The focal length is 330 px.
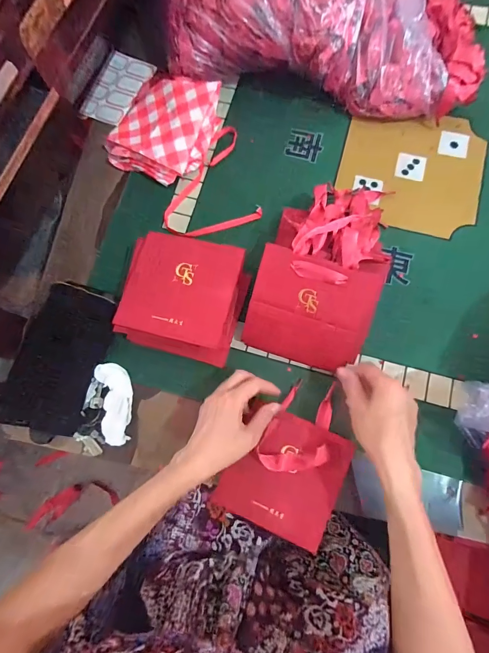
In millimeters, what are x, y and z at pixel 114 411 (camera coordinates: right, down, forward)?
(-171, 112, 440)

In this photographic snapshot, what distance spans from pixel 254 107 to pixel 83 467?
1018mm

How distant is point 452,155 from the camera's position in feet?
1.73

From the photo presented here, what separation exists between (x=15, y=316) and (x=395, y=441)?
543mm

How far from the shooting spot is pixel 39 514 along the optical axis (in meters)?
0.90

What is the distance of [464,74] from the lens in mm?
491

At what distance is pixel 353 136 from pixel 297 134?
0.294 feet

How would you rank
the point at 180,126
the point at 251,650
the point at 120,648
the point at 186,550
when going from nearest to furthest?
the point at 120,648 → the point at 251,650 → the point at 186,550 → the point at 180,126

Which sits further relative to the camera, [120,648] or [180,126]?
[180,126]

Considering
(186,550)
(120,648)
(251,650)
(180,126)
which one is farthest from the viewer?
(180,126)

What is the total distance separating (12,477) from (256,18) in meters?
1.19

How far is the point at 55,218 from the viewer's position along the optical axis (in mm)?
530

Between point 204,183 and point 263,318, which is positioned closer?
point 263,318

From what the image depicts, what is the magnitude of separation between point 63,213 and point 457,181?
62.3 centimetres

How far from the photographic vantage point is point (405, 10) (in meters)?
0.48

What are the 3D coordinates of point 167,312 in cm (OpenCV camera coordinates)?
(-9.8, -1.8, 42.4)

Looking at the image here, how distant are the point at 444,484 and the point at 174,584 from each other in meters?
0.36

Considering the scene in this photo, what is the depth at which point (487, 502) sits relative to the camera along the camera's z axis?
0.40 meters

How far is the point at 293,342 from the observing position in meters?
0.45

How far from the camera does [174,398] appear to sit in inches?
18.53

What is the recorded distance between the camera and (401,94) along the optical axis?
0.50m

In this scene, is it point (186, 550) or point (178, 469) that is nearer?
point (178, 469)

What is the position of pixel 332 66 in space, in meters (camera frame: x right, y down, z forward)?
(0.129, -0.382, 0.491)
